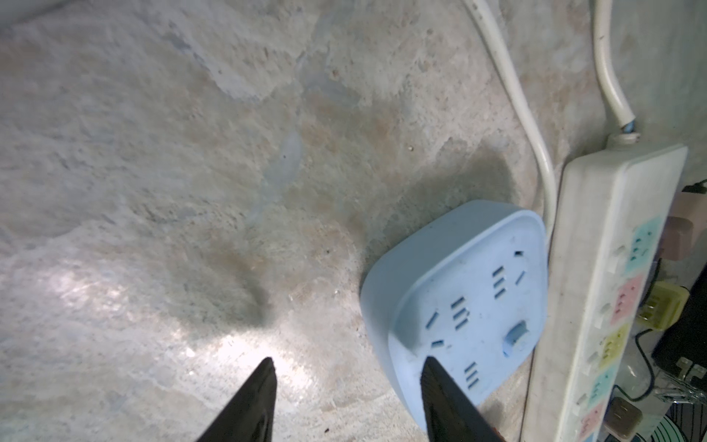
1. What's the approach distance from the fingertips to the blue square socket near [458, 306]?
17 mm
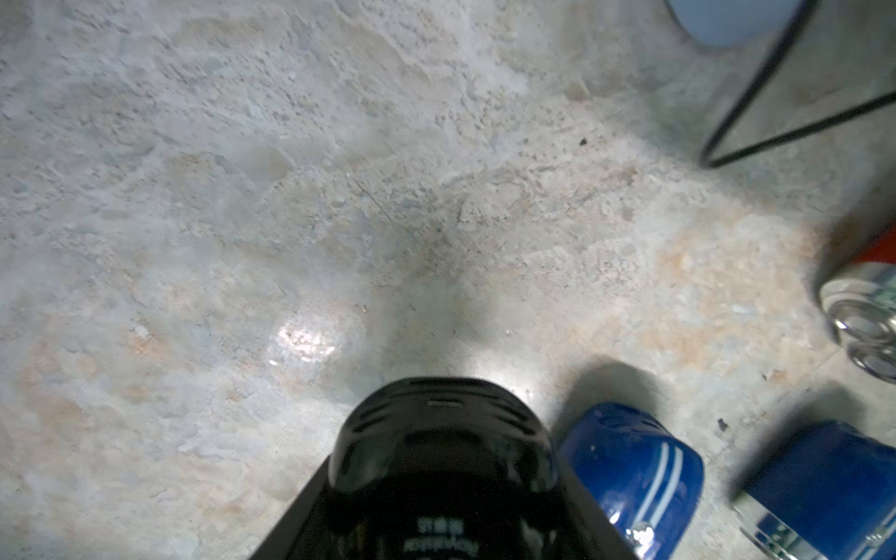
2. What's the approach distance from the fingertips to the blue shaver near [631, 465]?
17 mm
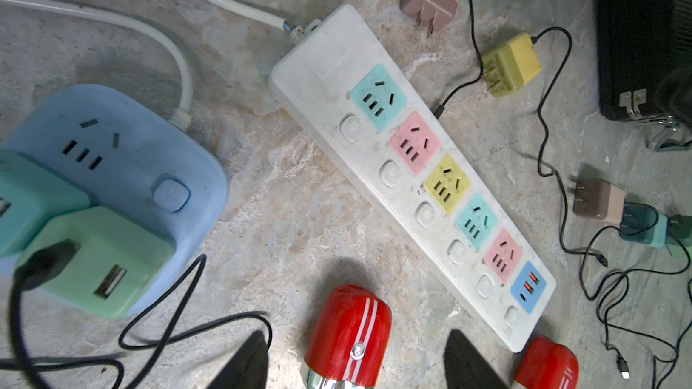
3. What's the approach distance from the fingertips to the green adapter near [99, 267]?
24 mm
